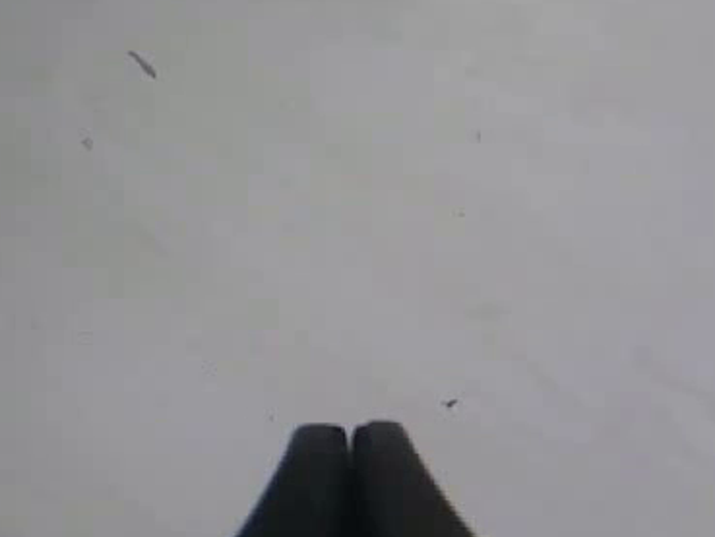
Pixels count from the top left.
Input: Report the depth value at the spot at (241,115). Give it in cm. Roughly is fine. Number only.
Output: 31
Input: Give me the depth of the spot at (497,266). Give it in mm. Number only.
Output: 286
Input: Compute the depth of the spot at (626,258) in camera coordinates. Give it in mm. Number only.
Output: 277
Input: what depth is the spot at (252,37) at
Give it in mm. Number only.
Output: 316
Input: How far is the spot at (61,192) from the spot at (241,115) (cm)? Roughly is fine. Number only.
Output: 7
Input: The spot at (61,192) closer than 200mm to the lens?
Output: no
